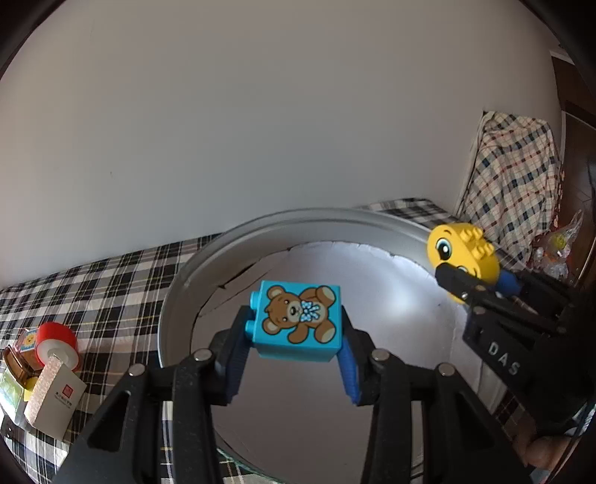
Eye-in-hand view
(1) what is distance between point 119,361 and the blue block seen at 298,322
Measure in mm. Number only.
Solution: 189
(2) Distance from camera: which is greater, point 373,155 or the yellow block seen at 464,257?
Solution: point 373,155
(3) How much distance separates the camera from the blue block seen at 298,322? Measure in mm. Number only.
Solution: 91
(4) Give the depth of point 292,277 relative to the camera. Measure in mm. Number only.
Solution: 244
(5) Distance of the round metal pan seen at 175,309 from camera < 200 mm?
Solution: yes
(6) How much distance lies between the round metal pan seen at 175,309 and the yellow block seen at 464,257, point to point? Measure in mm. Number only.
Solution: 201
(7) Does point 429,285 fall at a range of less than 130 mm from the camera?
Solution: no
